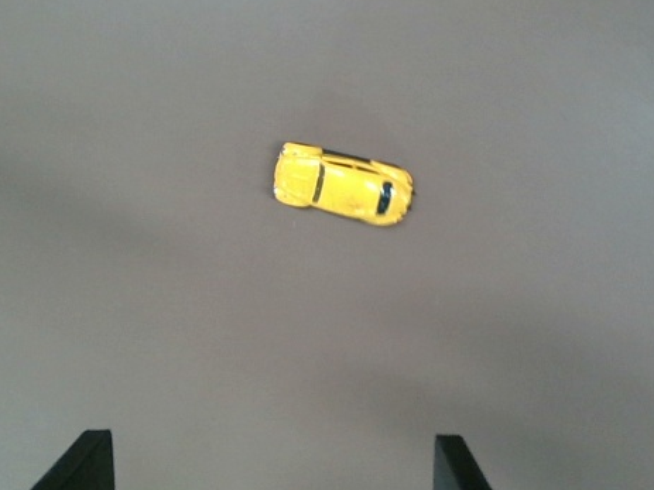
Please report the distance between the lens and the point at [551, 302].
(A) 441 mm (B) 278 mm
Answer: A
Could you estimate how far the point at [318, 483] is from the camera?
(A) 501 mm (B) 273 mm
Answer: A
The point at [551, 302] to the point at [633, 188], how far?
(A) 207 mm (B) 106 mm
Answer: B
